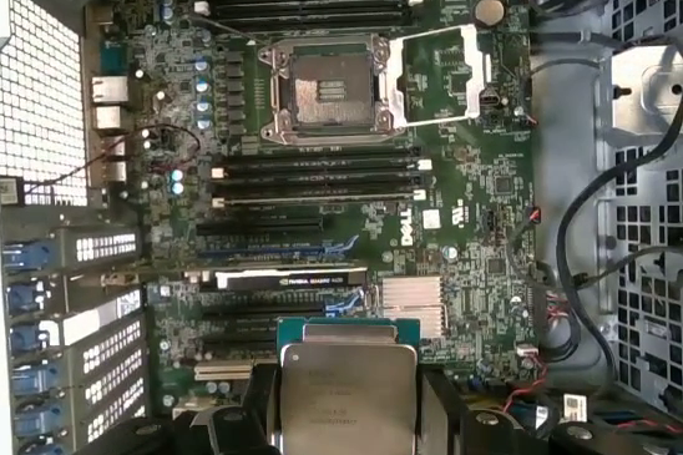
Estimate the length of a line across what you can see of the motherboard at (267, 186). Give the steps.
Actual span ≈ 29.6 cm
Opposite edges: (122, 193), (531, 175)
Apparent span = √((531 - 122)² + (193 - 175)²) = 409 px
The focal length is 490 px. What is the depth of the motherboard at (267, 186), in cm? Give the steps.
Depth = focal length × actual span / apparent span = 490 × 29.6 / 409 = 35.5 cm
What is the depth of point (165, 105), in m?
0.356
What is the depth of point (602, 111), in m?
0.287
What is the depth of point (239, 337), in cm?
36.0
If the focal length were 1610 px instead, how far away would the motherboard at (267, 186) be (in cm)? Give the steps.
Depth = focal length × actual span / apparent span = 1610 × 29.6 / 409 = 116.5 cm
